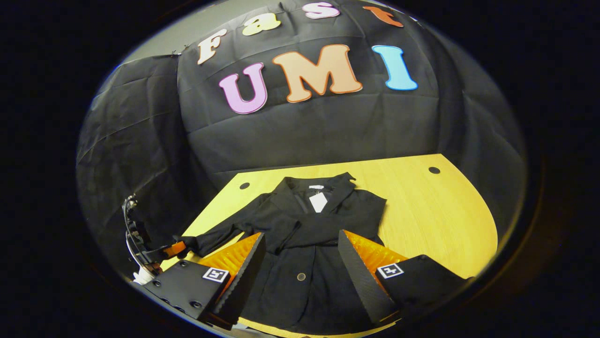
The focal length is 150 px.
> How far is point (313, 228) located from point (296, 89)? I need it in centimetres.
68.5 centimetres
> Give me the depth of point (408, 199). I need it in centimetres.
39.5 centimetres
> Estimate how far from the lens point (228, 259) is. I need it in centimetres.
9.1 centimetres
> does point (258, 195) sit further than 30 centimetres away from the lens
yep
